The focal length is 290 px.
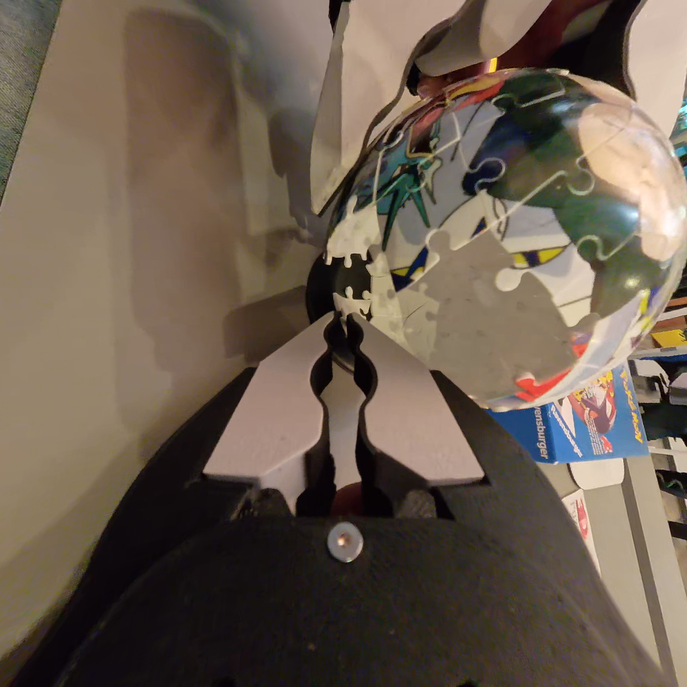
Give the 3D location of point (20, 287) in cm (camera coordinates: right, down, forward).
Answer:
(-11.0, -1.9, 9.8)

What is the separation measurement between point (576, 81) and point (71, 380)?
178mm

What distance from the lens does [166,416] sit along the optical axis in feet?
0.375

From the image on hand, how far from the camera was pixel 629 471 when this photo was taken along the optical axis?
1.307 feet

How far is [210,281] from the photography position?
134mm

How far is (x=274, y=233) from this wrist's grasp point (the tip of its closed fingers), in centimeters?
6.0

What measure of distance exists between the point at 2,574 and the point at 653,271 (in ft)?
0.642

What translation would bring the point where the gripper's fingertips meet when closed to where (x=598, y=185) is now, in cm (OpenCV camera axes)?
(5.8, -2.1, -8.6)

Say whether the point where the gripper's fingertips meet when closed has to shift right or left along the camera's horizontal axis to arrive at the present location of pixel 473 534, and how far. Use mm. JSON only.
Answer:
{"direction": "right", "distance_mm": 22}

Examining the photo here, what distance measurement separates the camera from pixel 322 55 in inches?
8.31

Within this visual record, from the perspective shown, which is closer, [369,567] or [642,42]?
[369,567]

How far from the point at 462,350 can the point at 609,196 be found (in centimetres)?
4.9

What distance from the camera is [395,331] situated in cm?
9.7

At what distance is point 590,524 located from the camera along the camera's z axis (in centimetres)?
30.0

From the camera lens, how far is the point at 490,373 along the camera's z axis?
0.290 ft

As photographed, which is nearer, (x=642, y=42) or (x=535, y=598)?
(x=535, y=598)

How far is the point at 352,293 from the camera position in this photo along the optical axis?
0.102 meters

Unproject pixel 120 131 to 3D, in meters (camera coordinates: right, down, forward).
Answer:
(-0.097, -0.092, 0.126)

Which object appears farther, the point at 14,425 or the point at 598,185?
the point at 14,425

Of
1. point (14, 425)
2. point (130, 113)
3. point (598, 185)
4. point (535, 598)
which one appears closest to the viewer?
point (535, 598)

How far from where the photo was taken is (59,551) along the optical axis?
0.298ft

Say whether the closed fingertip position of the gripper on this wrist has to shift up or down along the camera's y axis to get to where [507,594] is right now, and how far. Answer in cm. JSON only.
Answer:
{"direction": "down", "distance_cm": 5.3}

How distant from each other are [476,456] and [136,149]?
0.580 ft

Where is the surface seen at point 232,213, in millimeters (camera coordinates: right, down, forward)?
(-57, -67, 147)

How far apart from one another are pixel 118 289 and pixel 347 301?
9.1 centimetres

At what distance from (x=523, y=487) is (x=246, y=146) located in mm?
194

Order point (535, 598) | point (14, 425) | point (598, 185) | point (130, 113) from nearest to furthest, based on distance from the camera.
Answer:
point (535, 598) < point (598, 185) < point (14, 425) < point (130, 113)
